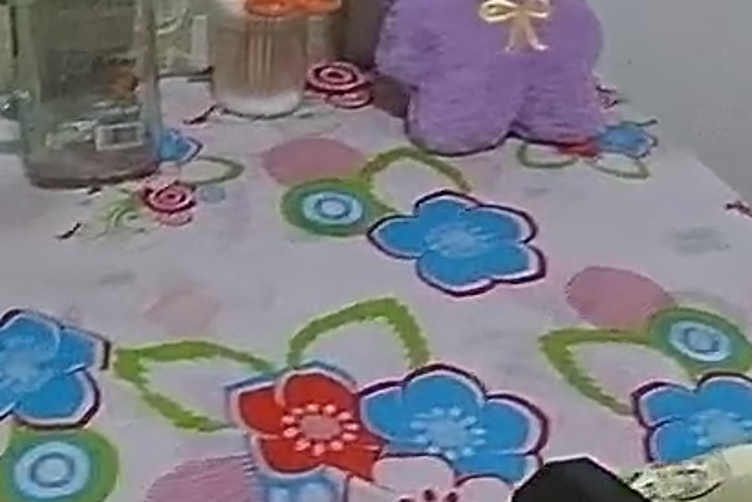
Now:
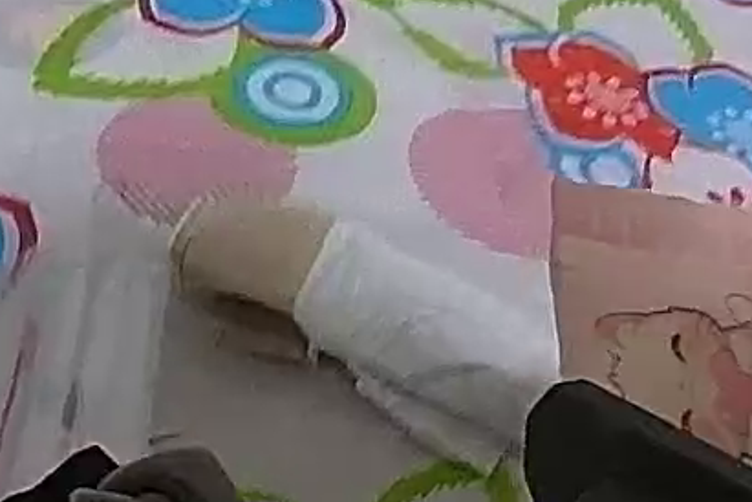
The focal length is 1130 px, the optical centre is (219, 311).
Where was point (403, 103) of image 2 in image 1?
[141, 466]
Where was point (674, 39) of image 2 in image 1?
[394, 349]
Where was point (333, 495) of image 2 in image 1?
out of view
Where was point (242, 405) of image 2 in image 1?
out of view
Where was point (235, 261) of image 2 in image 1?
out of view
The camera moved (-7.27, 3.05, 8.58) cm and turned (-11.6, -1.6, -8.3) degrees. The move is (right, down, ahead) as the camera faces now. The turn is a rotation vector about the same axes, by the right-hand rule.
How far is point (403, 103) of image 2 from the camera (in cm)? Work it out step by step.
Match in image 1: (141, 466)
Lens distortion: small
Without the rotation = (141, 466) rotated by (11.6, 1.6, 8.3) degrees = (168, 226)
Parallax in x = 168 - 403 = -235 px
Pixels from centre = 168 - 219 = -51 px
Depth = (focal length * move right - pixels from centre * move ahead) / parallax = (1130 * (-7.27) - (-51) * 8.58) / (-235) = (-8215.1 - (-437.58)) / (-235) = -7777.52 / (-235) = 33.1 cm
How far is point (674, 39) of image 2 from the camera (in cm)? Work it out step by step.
Match in image 1: (394, 349)
Lens distortion: too large to triangulate
Estimated depth ~ 37.0 cm
